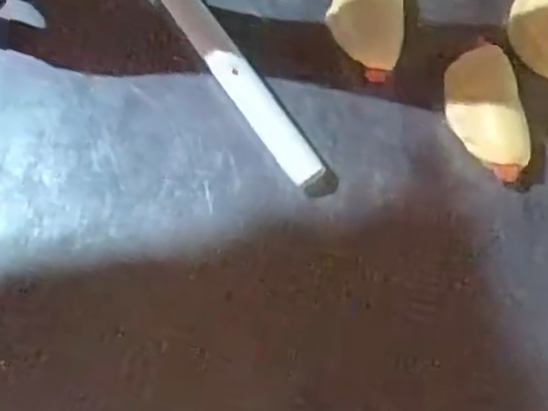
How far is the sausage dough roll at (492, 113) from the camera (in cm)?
48.7
